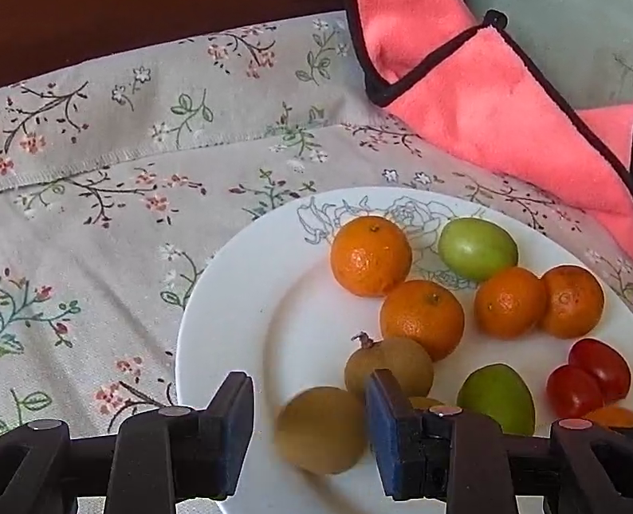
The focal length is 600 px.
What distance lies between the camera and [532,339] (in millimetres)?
241

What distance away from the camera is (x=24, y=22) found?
0.248m

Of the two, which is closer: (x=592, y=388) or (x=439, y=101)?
(x=592, y=388)

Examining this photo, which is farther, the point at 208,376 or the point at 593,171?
the point at 593,171

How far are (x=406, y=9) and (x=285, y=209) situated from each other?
16.2 cm

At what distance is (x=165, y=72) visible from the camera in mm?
281

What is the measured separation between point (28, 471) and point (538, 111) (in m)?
0.326

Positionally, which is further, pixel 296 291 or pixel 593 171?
pixel 593 171

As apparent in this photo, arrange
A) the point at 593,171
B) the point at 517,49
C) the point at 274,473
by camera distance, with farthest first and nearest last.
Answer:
the point at 517,49
the point at 593,171
the point at 274,473

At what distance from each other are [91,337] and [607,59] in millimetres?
345

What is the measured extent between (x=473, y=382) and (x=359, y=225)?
7.6 cm

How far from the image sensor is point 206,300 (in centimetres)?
21.2

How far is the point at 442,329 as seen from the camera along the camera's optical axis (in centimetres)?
21.1

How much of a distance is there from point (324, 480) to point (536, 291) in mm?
112

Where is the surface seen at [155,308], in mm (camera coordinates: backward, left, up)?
(-223, 62, -20)

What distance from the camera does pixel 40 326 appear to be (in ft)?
0.679

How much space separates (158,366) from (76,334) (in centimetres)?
3.4

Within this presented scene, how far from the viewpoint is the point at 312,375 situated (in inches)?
8.26

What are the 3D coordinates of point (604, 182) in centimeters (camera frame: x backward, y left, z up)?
(-30.1, -15.9, 4.0)

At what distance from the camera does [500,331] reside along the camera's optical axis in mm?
229

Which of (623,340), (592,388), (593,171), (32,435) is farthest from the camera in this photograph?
(593,171)

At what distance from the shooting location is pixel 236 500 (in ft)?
0.529

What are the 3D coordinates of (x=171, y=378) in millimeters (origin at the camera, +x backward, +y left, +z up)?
(-203, 51, -43)
